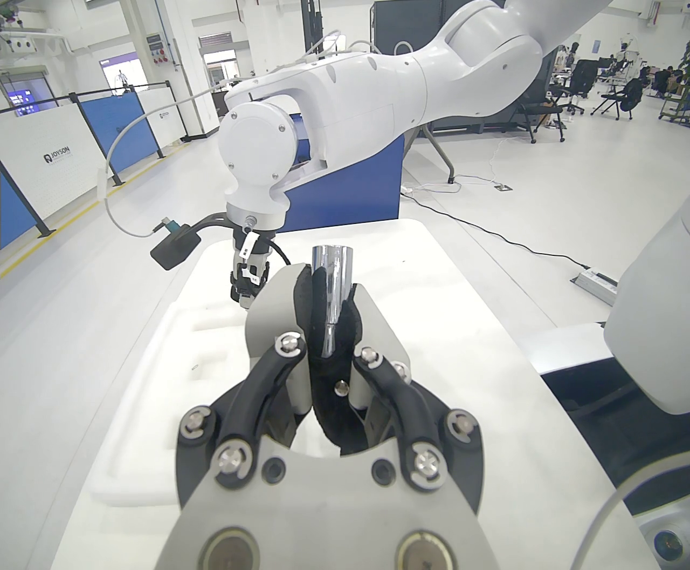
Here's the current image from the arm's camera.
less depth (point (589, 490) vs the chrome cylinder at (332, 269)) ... chrome cylinder at (332, 269)
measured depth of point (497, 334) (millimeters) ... 395
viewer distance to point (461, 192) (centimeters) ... 229.8
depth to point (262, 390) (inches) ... 3.1
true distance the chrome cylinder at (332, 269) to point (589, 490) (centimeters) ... 35.6
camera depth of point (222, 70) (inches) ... 223.6
